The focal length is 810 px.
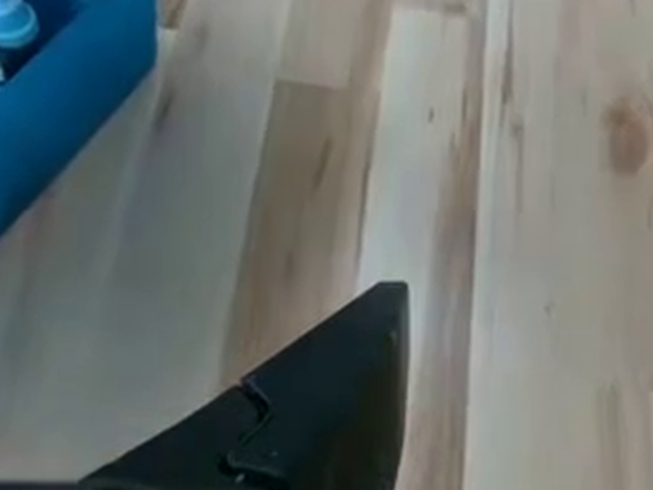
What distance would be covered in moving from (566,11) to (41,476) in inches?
11.53

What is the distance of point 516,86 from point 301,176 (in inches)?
4.20

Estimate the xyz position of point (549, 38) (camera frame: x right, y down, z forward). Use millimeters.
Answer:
(105, -98, 368)

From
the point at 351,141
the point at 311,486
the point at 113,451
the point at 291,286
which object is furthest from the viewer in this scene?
the point at 351,141

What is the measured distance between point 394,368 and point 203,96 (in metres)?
0.281

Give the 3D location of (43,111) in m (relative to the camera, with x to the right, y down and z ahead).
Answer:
(-0.094, -0.046, 0.296)

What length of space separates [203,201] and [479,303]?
0.377ft

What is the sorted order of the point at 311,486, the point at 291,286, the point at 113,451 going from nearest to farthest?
the point at 311,486 < the point at 113,451 < the point at 291,286

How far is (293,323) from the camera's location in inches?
12.23

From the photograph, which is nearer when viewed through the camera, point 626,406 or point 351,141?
point 626,406

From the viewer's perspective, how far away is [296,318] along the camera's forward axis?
312 millimetres

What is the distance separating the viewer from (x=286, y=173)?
33.7cm

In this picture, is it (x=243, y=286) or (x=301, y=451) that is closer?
(x=301, y=451)

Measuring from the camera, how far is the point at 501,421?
0.295 metres

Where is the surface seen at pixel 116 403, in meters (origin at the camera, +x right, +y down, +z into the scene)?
(-0.069, 0.054, 0.299)

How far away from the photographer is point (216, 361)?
12.01 inches

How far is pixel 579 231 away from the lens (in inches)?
12.86

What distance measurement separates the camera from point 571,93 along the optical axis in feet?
1.165

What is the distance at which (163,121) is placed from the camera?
0.346 m

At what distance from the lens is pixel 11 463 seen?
0.956 ft

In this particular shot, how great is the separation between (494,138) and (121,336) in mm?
167

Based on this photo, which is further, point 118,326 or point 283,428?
point 118,326

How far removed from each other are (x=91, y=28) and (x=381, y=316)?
23.1cm
